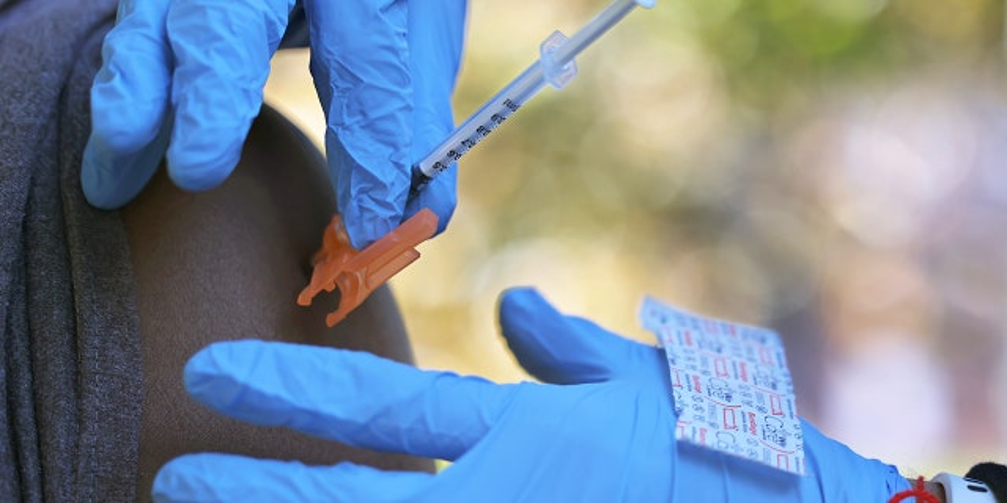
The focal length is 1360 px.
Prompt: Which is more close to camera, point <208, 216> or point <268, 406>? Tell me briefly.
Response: Of point <208, 216> and point <268, 406>, the shallower in depth is point <268, 406>.

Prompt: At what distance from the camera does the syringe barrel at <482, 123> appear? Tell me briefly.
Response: Measured from the camera, the syringe barrel at <482, 123> is 34.5 centimeters away.

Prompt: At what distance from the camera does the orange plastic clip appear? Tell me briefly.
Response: Looking through the camera, the orange plastic clip is about 34.1 centimeters away.

